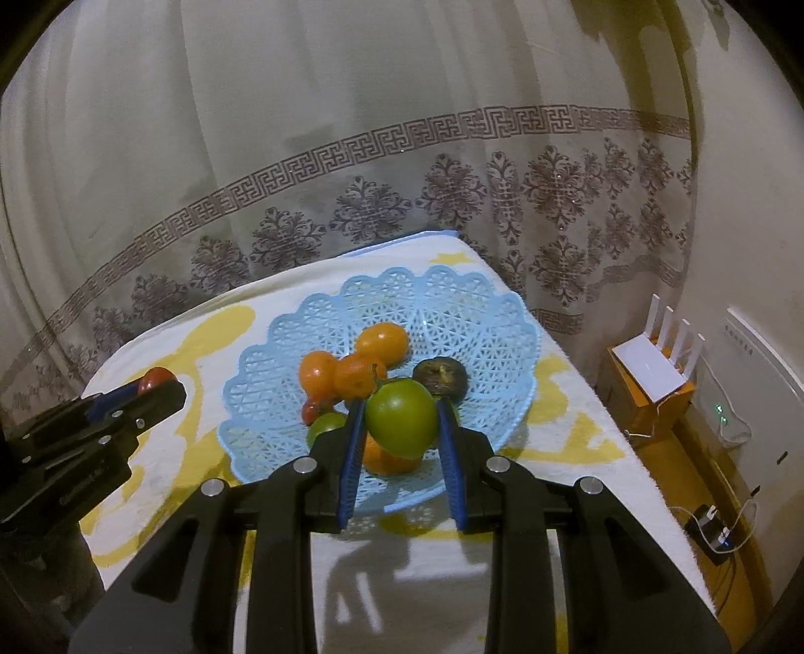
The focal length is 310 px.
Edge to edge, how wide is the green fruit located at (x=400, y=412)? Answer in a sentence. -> To fit around the green fruit located at (x=400, y=412), the fingers should spread 29 mm.
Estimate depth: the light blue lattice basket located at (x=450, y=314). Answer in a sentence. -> Seen from the camera, the light blue lattice basket located at (x=450, y=314) lies at a depth of 253 mm.
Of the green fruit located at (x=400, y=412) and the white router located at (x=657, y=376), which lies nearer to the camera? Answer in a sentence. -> Between the white router located at (x=657, y=376) and the green fruit located at (x=400, y=412), the nearer to the camera turns out to be the green fruit.
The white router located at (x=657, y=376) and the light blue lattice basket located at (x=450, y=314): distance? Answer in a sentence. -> The direct distance between the white router located at (x=657, y=376) and the light blue lattice basket located at (x=450, y=314) works out to 759 mm.
